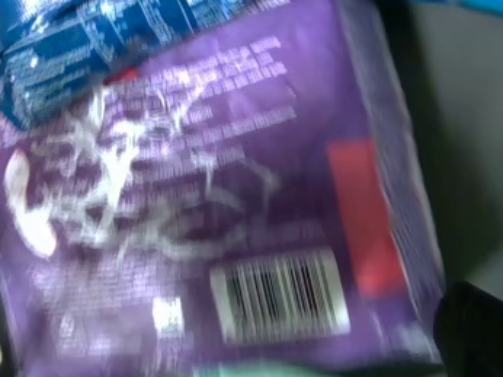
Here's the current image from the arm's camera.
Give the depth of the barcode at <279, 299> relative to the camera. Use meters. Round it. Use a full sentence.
From the lens, the barcode at <279, 299> is about 0.12 m away.
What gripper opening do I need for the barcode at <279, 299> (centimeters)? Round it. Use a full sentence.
The real-world width of the barcode at <279, 299> is close to 2 cm.
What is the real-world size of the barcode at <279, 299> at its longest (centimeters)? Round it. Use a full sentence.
The estimated length of the barcode at <279, 299> is 3 cm.
